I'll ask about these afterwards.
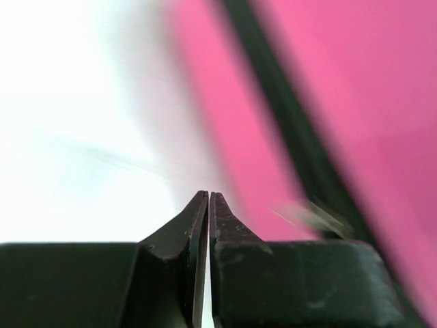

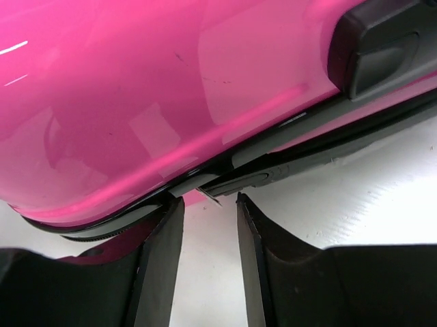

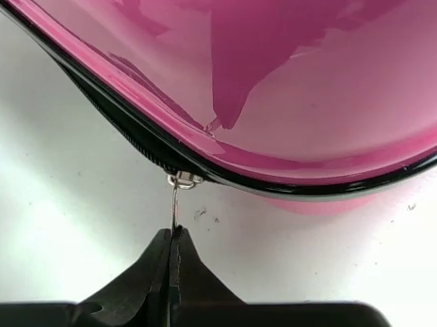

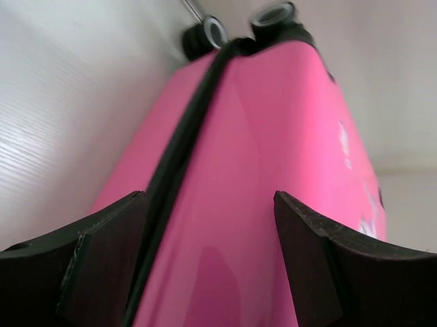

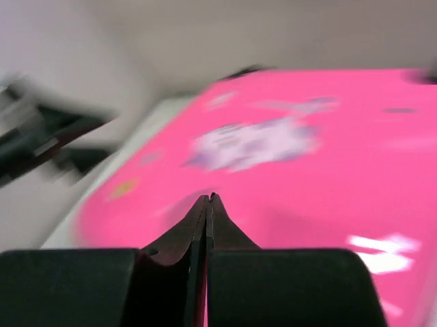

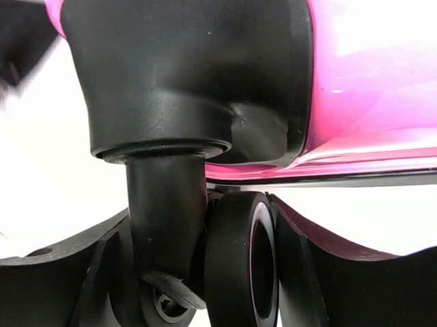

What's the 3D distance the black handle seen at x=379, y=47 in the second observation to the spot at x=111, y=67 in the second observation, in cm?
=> A straight line from the black handle seen at x=379, y=47 in the second observation to the spot at x=111, y=67 in the second observation would be 8.4 cm long.
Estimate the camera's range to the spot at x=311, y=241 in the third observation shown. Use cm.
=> Along the camera's viewing axis, the spot at x=311, y=241 in the third observation shown is 22.5 cm out.
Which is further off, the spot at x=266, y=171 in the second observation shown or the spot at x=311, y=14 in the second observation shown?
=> Of the spot at x=266, y=171 in the second observation shown and the spot at x=311, y=14 in the second observation shown, the camera is farther from the spot at x=266, y=171 in the second observation shown.
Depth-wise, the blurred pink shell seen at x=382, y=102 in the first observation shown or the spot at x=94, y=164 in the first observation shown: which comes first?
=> Depth-wise, of the blurred pink shell seen at x=382, y=102 in the first observation shown and the spot at x=94, y=164 in the first observation shown, the nearer is the blurred pink shell seen at x=382, y=102 in the first observation shown.
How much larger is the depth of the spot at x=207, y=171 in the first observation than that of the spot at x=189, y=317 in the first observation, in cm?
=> Seen from the camera, the spot at x=207, y=171 in the first observation lies further off than the spot at x=189, y=317 in the first observation by about 20.2 cm.
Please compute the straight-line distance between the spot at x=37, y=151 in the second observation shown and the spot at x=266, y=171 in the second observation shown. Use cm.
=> The spot at x=37, y=151 in the second observation shown and the spot at x=266, y=171 in the second observation shown are 10.9 cm apart.
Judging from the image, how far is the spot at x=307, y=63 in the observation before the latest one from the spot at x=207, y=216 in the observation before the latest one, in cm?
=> The vector from the spot at x=307, y=63 in the observation before the latest one to the spot at x=207, y=216 in the observation before the latest one has a length of 64.5 cm.
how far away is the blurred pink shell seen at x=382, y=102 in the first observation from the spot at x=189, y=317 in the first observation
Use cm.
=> The spot at x=189, y=317 in the first observation and the blurred pink shell seen at x=382, y=102 in the first observation are 12.7 cm apart.
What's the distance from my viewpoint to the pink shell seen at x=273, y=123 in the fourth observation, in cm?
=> From where the picture was taken, the pink shell seen at x=273, y=123 in the fourth observation is about 18.1 cm away.
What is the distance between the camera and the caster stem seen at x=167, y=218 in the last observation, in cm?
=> The z-distance from the camera to the caster stem seen at x=167, y=218 in the last observation is 8.5 cm.
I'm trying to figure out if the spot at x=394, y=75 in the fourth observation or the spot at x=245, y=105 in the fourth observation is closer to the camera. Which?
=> In the comparison between the spot at x=394, y=75 in the fourth observation and the spot at x=245, y=105 in the fourth observation, the closer to the camera is the spot at x=245, y=105 in the fourth observation.
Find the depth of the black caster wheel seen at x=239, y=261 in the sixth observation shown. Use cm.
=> The black caster wheel seen at x=239, y=261 in the sixth observation shown is at a depth of 8.2 cm.
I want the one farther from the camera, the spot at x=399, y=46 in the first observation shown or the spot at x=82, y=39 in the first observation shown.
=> Between the spot at x=399, y=46 in the first observation shown and the spot at x=82, y=39 in the first observation shown, the greater distance from the camera belongs to the spot at x=82, y=39 in the first observation shown.
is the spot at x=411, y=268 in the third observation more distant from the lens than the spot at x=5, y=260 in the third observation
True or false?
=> False
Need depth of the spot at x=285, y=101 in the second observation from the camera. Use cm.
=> By my estimate, the spot at x=285, y=101 in the second observation is 10.8 cm from the camera.
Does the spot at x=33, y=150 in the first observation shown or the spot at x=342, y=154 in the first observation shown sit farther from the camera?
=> Given the spot at x=33, y=150 in the first observation shown and the spot at x=342, y=154 in the first observation shown, the farther one from the lens is the spot at x=33, y=150 in the first observation shown.
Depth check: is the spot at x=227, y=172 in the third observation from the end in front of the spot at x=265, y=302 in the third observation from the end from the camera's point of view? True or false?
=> False
